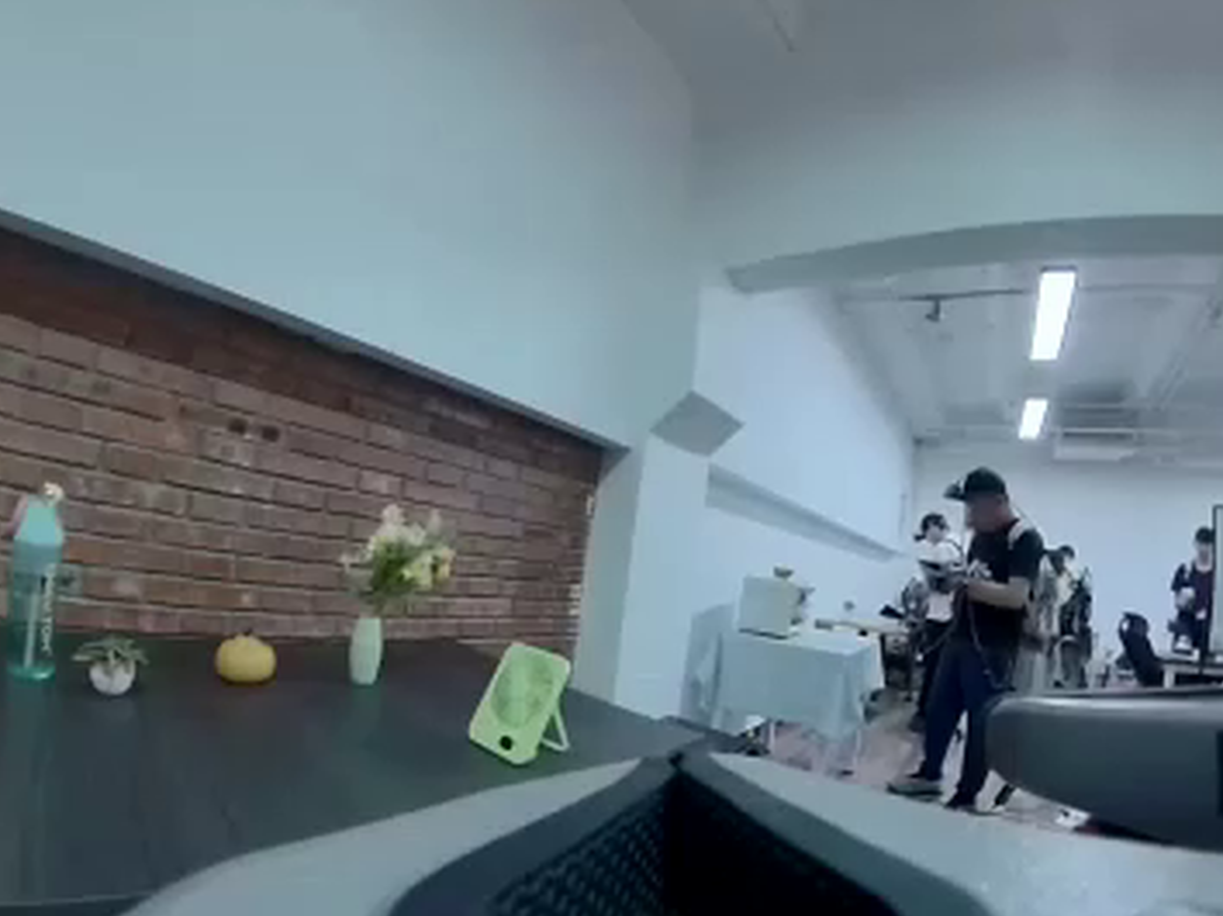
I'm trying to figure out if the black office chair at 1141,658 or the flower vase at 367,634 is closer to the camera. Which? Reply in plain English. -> The flower vase is nearer.
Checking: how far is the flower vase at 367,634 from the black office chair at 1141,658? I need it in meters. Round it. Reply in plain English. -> Just about 4.18 meters.
